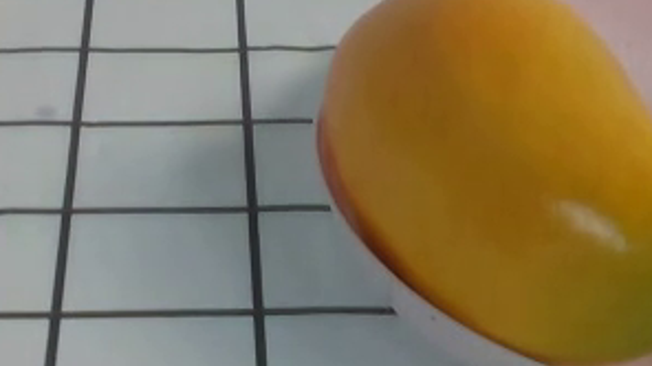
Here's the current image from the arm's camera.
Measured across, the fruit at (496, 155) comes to 63 millimeters.
